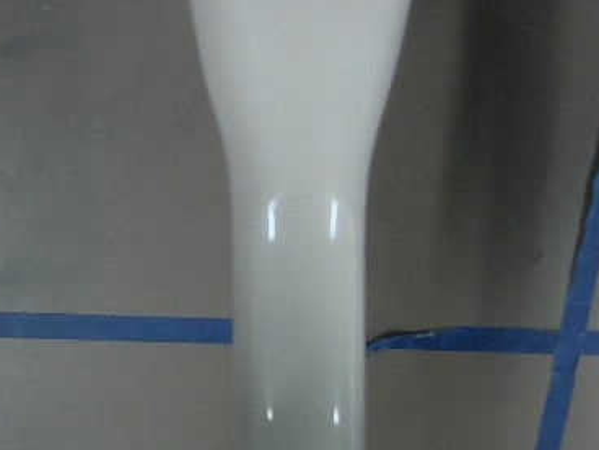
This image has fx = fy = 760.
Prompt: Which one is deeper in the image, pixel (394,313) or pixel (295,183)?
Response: Given pixel (295,183) and pixel (394,313), the farther one from the lens is pixel (394,313).

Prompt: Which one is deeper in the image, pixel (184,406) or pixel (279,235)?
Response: Given pixel (279,235) and pixel (184,406), the farther one from the lens is pixel (184,406).

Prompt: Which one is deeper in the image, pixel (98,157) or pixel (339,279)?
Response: Given pixel (339,279) and pixel (98,157), the farther one from the lens is pixel (98,157).

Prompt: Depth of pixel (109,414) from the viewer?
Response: As far as I can tell, pixel (109,414) is 273 mm from the camera.

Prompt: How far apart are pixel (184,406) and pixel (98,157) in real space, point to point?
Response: A string stretched from pixel (184,406) to pixel (98,157) would measure 97 mm.

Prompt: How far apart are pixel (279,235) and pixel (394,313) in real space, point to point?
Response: Going straight from pixel (279,235) to pixel (394,313) covers 152 mm.

